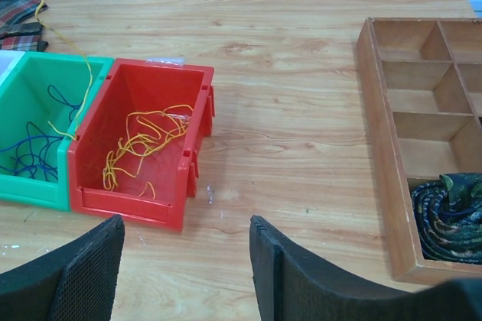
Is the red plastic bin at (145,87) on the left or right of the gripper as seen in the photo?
Left

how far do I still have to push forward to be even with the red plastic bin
Roughly 268 millimeters

